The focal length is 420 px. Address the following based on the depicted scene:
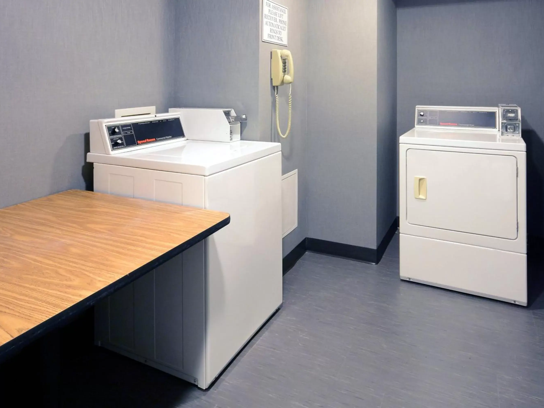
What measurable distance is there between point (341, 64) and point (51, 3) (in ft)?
6.03

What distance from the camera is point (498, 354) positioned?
200cm

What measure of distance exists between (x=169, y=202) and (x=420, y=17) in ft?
9.13

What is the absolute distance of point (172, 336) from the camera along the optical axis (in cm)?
186

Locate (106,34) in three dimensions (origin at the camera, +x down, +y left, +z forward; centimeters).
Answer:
(-82, 80, 208)

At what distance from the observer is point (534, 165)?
3.25m

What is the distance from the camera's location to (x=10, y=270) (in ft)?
3.64

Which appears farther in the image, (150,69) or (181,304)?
(150,69)

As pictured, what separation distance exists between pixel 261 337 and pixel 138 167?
1.06m

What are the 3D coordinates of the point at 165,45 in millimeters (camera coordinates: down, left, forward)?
(-916, 618, 2474)

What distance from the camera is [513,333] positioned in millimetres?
2172

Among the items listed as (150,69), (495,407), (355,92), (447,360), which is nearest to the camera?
(495,407)

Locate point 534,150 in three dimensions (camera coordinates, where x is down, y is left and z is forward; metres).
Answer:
(-0.42, -2.03, 3.23)

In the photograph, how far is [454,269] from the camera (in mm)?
2597

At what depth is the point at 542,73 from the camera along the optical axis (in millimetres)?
3122

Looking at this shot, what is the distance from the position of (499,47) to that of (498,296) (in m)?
1.94

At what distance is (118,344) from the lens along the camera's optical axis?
2026 mm

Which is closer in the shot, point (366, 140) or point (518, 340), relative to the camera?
point (518, 340)

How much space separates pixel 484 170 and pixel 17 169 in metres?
2.37

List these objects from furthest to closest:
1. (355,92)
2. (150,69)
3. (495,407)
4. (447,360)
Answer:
(355,92), (150,69), (447,360), (495,407)

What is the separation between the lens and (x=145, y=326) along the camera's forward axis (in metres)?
1.92

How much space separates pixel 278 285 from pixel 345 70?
159 cm
